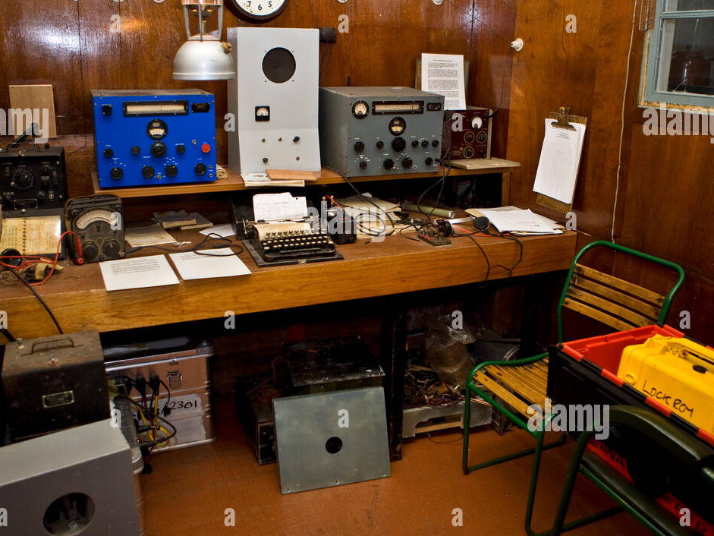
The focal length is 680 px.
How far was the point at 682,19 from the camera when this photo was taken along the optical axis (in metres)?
2.35

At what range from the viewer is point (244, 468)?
8.99 ft

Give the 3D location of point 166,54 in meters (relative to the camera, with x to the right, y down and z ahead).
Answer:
(-0.80, -0.90, 2.85)

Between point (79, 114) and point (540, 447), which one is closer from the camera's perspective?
point (540, 447)

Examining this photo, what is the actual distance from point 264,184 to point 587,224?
1348mm

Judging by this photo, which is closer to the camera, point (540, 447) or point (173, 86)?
point (540, 447)

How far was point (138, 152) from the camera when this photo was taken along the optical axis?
8.28 feet

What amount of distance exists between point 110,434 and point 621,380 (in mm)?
1420

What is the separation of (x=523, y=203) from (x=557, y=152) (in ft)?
1.13

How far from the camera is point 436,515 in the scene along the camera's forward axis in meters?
2.48

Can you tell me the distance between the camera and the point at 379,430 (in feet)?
8.89

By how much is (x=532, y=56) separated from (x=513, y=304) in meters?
1.22

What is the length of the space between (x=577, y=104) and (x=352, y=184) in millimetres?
1048

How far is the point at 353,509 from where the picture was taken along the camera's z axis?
2512 millimetres

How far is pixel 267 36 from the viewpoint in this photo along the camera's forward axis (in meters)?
2.65

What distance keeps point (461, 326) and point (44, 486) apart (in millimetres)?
2131

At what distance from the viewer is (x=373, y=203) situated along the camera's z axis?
9.95 ft

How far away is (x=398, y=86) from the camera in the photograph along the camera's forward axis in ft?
10.6

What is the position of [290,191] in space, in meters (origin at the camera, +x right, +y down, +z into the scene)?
(-0.29, -0.33, 2.96)

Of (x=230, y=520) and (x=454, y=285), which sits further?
(x=454, y=285)

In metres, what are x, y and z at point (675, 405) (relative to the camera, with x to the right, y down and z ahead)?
(0.86, 0.37, 1.87)
